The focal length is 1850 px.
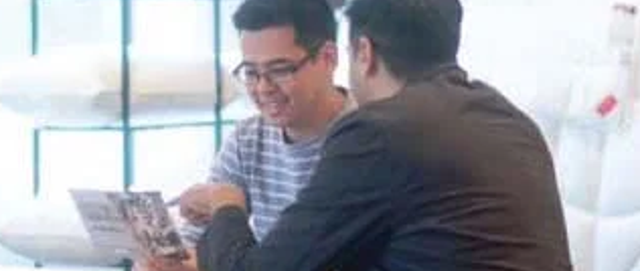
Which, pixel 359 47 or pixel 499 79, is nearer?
pixel 359 47

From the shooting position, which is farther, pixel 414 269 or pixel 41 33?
pixel 41 33

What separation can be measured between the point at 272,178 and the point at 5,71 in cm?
98

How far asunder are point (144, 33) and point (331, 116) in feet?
4.34

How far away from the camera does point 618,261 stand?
4.45 metres

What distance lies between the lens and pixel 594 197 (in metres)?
4.50

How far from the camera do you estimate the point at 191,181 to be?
14.6 feet

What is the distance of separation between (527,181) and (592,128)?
5.63ft

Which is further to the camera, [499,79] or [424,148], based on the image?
[499,79]

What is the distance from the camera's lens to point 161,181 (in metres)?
4.45

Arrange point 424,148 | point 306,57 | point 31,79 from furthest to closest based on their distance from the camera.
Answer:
1. point 31,79
2. point 306,57
3. point 424,148

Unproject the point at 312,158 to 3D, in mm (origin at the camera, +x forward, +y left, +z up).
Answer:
(3520, 14, -44)

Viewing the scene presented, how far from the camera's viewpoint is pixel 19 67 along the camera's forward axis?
4.26m

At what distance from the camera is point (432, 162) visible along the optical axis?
270cm

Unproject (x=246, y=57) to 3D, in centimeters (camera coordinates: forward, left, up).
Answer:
(354, 14, 15)

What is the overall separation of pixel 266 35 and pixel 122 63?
83 centimetres

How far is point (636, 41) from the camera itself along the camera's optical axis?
4393 mm

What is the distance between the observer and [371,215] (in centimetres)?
271

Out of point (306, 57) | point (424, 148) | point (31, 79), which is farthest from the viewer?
point (31, 79)

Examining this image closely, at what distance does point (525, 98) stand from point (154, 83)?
3.00 ft

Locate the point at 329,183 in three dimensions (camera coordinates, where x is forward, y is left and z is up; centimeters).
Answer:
(271, -1, -7)

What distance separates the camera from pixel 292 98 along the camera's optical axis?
349 centimetres

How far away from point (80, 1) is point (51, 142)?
1.26ft
